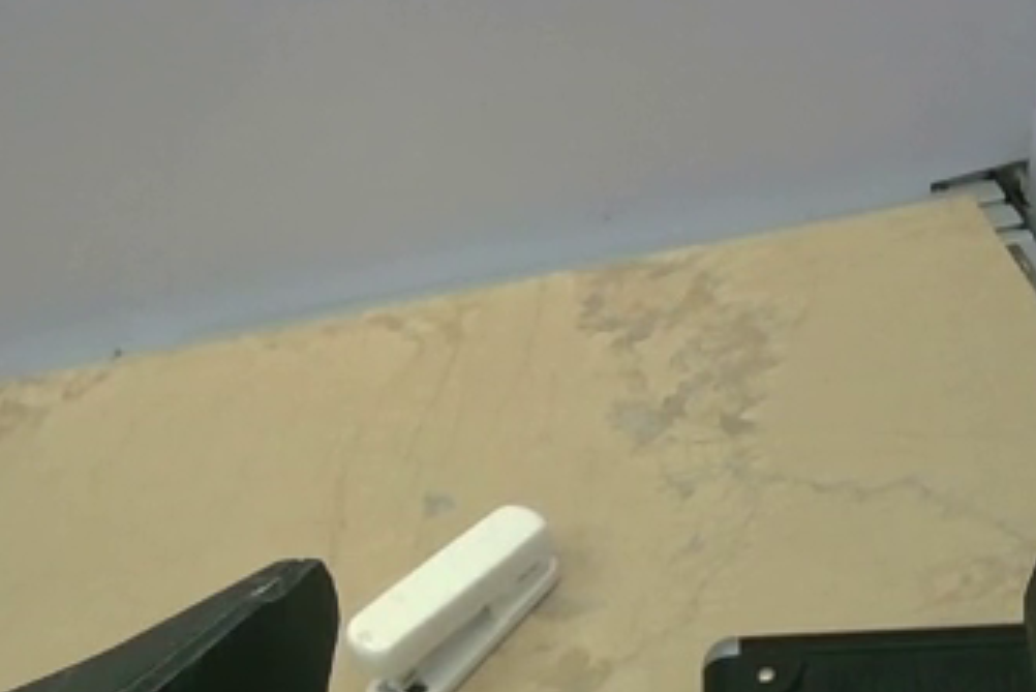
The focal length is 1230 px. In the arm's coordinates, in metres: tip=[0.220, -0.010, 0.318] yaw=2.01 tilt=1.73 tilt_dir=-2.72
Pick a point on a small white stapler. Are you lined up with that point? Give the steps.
Small white stapler: at (451, 612)
Where the gripper would land if lowered straight down: below the picture
Error right in the picture: about -0.132 m
Error up in the picture: about 0.230 m
Picture right, in the arm's axes = (cos(yaw), sin(yaw)) = (cos(2.01), sin(2.01)) = (-0.425, 0.905)
Picture up, in the arm's axes = (-sin(yaw), cos(yaw)) = (-0.905, -0.425)
Move = error right * picture right + error up * picture up = -0.132 * (-0.425, 0.905) + 0.230 * (-0.905, -0.425) = (-0.152, -0.217) m
New position = tip + move = (0.220, -0.010) + (-0.152, -0.217) = (0.068, -0.227) m
Length of the move = sqrt((-0.152)^2 + (-0.217)^2) = 0.265 m
Lined up (within 0.02 m)? 0.265 >= 0.02, so no
